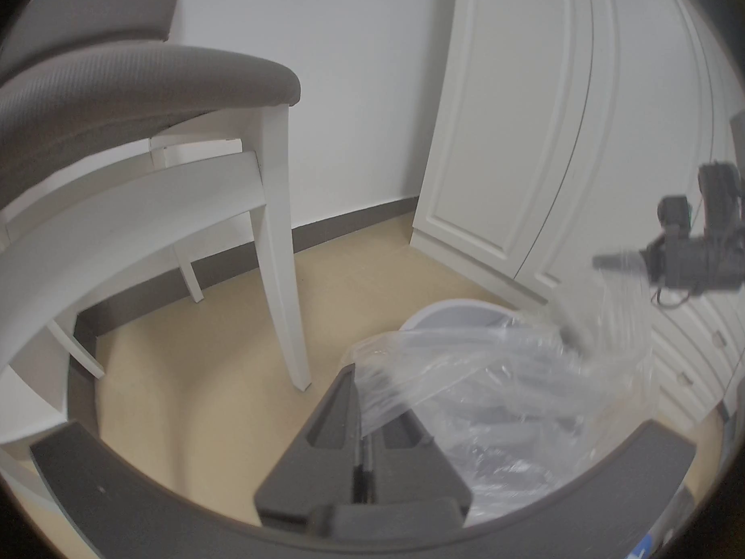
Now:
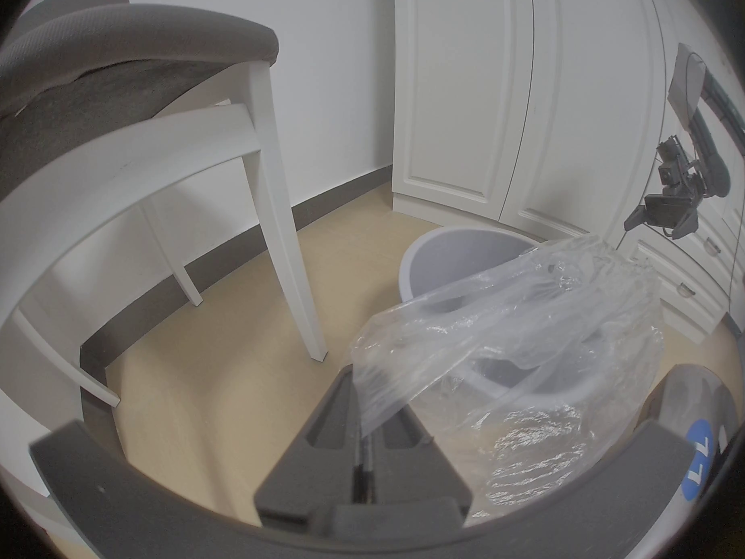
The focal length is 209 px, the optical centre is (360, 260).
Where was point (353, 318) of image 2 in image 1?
[343, 353]
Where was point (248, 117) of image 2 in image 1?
[256, 169]
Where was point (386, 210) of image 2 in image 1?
[403, 243]
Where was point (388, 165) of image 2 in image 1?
[415, 197]
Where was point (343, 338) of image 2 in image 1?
[329, 372]
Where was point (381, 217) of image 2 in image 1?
[396, 250]
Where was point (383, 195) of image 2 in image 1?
[403, 226]
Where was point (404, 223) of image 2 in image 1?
[418, 261]
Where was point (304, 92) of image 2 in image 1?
[343, 112]
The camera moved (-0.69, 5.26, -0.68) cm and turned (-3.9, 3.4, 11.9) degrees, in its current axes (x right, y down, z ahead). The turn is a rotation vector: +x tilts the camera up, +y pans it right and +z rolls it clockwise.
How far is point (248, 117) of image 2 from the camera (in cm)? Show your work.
Same point in image 1: (256, 169)
Lens distortion: too large to triangulate
Depth ≈ 12.4 cm
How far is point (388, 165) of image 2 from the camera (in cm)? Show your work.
Same point in image 1: (415, 197)
Lens distortion: small
Corrected for the turn = (415, 197) rotated by (3.9, -3.4, -11.9) degrees = (387, 173)
Disparity in y = 173 - 165 = 8 px, too small to triangulate
Depth ≈ 108.8 cm
